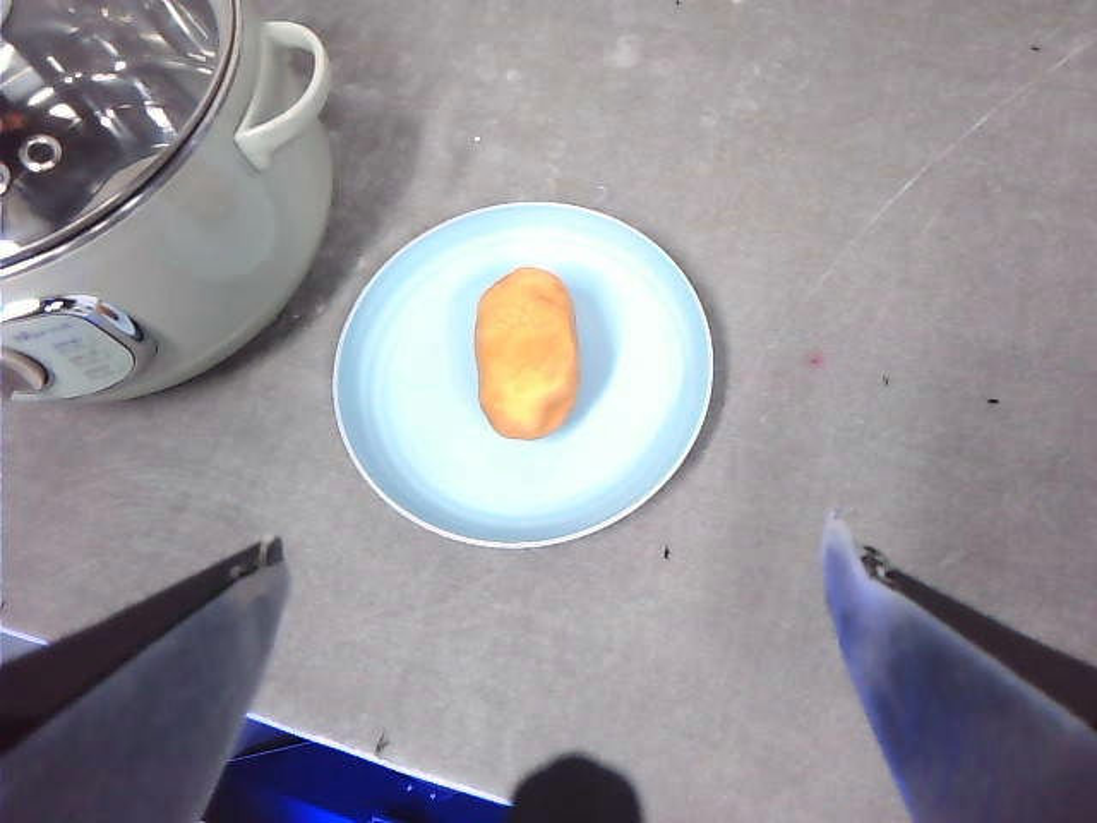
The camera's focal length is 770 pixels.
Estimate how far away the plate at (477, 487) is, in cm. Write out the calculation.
Actual span ~ 19.9 cm
Edges: (335, 374), (712, 374)
Apparent span = 712 - 335 = 377 px
Distance = focal length * actual span / apparent span = 770 * 19.9 / 377 = 40.6 cm
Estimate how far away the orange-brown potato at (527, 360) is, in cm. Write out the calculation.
Actual span ~ 8.7 cm
Edges: (527, 268), (527, 438)
Apparent span = 438 - 268 = 170 px
Distance = focal length * actual span / apparent span = 770 * 8.7 / 170 = 39.4 cm
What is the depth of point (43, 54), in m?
0.442
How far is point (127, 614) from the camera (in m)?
0.097
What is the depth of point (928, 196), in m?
0.445
